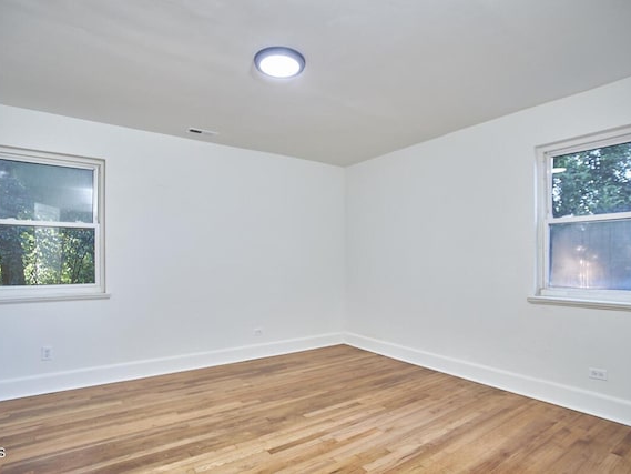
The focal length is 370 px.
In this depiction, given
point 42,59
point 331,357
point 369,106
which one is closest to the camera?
point 42,59

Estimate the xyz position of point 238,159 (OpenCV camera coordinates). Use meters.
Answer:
(-0.93, -0.94, 4.57)

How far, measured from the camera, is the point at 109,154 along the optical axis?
3790mm

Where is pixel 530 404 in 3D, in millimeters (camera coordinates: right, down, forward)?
(1774, 1380, 3055)

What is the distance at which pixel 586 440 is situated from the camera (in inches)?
97.3

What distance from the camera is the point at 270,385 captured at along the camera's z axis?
3.60m

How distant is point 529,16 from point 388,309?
11.3ft

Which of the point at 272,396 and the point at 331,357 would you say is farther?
the point at 331,357

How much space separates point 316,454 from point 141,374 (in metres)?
2.34

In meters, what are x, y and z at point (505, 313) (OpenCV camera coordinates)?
(1.78, 0.72, 3.48)

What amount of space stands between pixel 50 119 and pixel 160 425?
289 cm

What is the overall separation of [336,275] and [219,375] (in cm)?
215

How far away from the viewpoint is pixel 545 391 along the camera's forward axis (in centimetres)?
314

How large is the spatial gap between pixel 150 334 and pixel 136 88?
241 centimetres

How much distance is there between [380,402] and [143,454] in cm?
181

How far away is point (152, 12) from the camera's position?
203 cm

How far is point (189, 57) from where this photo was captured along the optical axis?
8.14 feet

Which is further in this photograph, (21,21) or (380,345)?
(380,345)

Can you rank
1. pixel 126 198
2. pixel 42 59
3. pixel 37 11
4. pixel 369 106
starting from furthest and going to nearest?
pixel 126 198
pixel 369 106
pixel 42 59
pixel 37 11

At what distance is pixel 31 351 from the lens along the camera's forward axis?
11.1ft

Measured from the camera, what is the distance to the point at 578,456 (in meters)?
2.28

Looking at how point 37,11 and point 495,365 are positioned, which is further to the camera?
point 495,365

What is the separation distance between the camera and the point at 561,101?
3.11 metres
